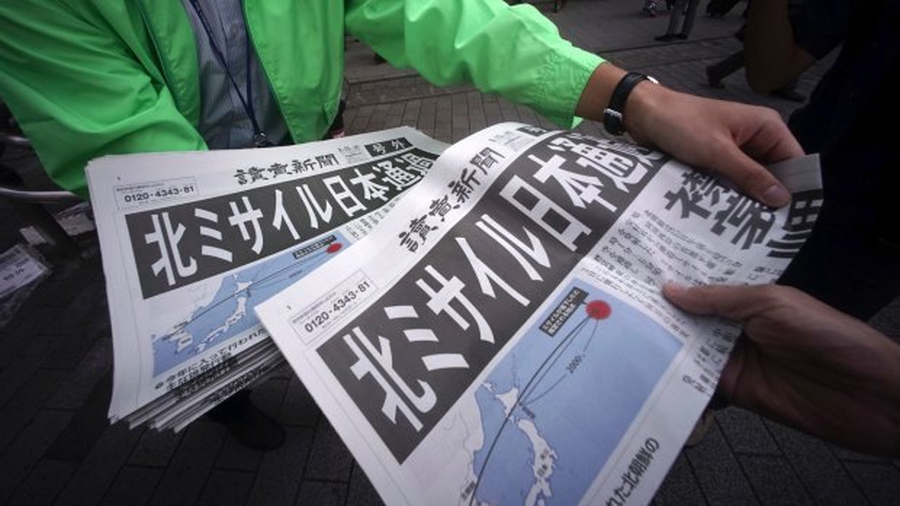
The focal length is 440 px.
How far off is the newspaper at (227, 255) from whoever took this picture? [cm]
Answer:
43.9 cm
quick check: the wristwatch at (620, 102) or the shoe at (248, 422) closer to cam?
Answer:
The wristwatch
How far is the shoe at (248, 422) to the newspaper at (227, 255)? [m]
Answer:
0.481 m
